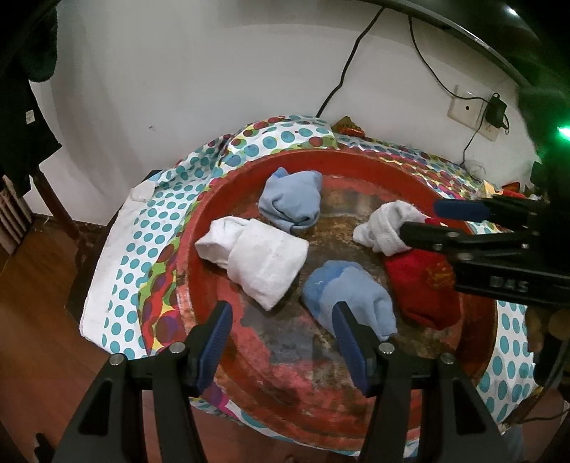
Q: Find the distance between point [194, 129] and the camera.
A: 46.8 cm.
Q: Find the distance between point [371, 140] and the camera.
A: 40.3 cm.
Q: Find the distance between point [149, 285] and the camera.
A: 20.0 cm.
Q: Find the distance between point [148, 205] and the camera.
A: 46.9 cm.
